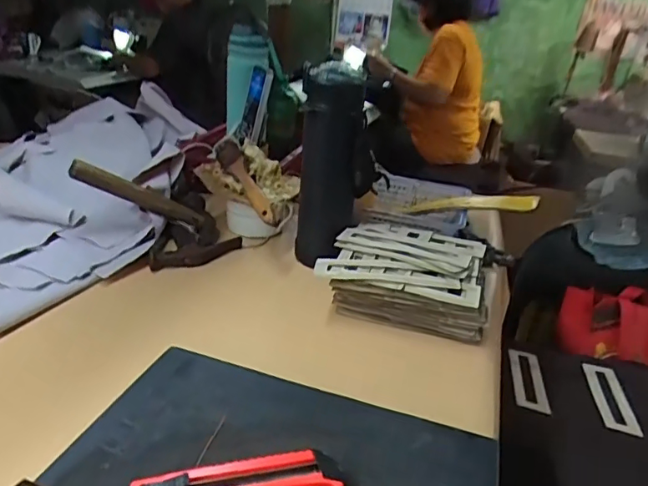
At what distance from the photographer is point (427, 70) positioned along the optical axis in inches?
74.52

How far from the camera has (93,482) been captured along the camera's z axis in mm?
339

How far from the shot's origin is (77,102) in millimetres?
1828

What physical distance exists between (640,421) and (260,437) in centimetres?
51.1

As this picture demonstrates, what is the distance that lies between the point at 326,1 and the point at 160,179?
2.118m

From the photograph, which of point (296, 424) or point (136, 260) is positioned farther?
point (136, 260)

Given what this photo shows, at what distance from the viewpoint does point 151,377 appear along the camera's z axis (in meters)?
0.431

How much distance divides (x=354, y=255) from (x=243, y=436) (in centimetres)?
26.7

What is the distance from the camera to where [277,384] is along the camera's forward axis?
0.437 m

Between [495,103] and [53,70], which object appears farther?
[495,103]

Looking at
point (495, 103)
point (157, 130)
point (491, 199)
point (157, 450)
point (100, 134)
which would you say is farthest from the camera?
point (495, 103)

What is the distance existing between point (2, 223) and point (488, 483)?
62.3 cm

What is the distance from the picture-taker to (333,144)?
620 millimetres

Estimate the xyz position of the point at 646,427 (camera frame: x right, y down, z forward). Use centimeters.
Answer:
(39.3, 22.4, 62.1)

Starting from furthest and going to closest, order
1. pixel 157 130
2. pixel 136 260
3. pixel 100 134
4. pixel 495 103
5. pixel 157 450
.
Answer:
pixel 495 103 > pixel 157 130 > pixel 100 134 > pixel 136 260 > pixel 157 450

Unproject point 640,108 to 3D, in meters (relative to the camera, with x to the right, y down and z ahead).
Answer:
(1.463, -0.619, 2.356)

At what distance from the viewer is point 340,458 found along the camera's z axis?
1.205 feet

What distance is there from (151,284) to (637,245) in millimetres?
814

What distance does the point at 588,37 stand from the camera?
2.179 m

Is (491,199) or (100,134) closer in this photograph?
(491,199)

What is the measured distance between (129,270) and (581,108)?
6.836ft

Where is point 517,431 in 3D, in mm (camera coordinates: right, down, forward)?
(235, 229, 621)

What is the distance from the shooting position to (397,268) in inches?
22.33
